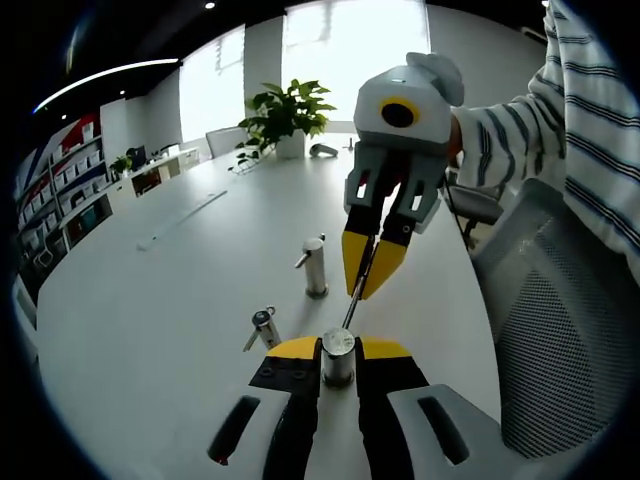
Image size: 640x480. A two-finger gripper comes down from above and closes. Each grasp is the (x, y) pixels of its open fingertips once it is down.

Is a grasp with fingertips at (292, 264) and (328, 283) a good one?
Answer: Yes

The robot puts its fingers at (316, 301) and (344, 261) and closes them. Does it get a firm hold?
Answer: No

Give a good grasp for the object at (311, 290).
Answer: [[289, 273], [335, 266]]

